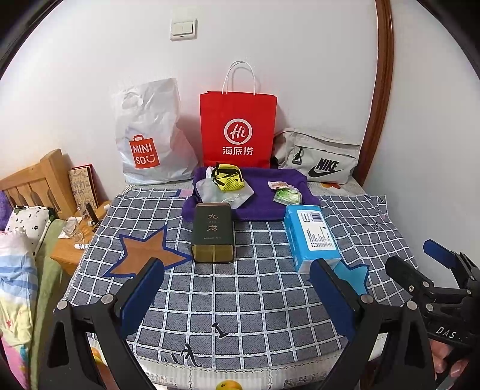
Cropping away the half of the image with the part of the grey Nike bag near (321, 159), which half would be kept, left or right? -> Left
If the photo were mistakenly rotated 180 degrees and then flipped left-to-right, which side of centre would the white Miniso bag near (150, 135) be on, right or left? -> Left
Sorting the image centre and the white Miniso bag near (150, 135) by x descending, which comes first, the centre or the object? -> The centre
